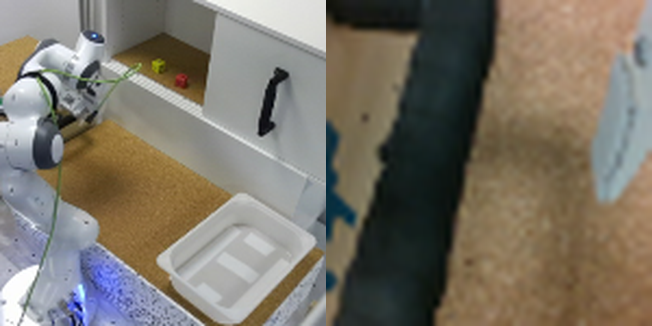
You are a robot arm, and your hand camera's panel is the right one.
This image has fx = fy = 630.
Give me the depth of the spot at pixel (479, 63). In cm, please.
It's about 22.3 cm away.
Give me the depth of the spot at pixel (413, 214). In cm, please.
It's about 19.1 cm away.
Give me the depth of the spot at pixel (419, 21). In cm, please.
It's about 25.5 cm away.
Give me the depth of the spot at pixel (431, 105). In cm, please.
It's about 21.0 cm away.
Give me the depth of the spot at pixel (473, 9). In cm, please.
It's about 22.8 cm away.
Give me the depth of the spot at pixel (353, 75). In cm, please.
It's about 28.8 cm away.
